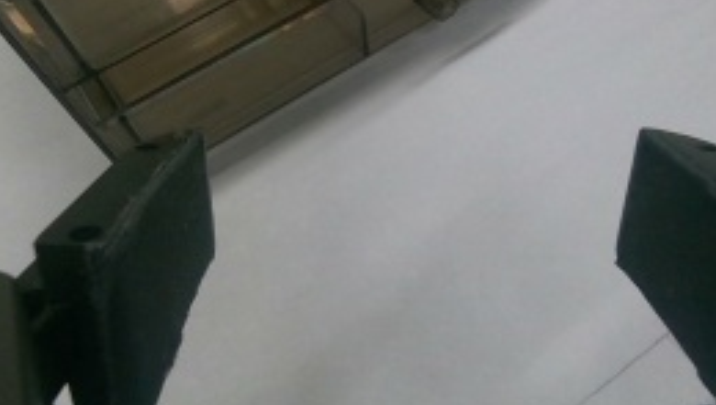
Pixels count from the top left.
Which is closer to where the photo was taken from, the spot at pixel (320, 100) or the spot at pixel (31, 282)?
the spot at pixel (31, 282)

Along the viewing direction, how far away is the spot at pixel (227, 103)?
approx. 175 mm

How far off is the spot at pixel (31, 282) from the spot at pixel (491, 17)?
approx. 164 mm

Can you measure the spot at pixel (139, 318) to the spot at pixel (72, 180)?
approx. 117 mm

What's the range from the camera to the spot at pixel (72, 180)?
approx. 182 mm

